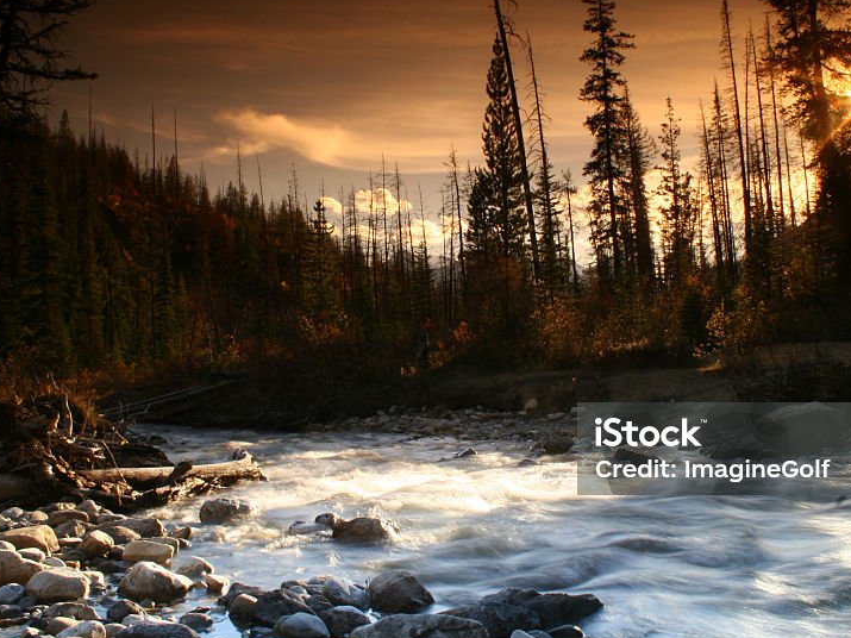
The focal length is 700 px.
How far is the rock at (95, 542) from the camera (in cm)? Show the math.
Edges: (79, 546), (115, 546)
Actual span ≈ 29.1 cm
Span in pixels = 115 - 79 = 36 px
Depth = focal length × actual span / span in pixels = 700 × 29.1 / 36 = 565.8 cm
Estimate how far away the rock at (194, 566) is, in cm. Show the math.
Edges: (179, 559), (212, 573)
Actual span ≈ 27.3 cm
Span in pixels = √((212 - 179)² + (573 - 559)²) = 36 px
Depth = focal length × actual span / span in pixels = 700 × 27.3 / 36 = 530.8 cm
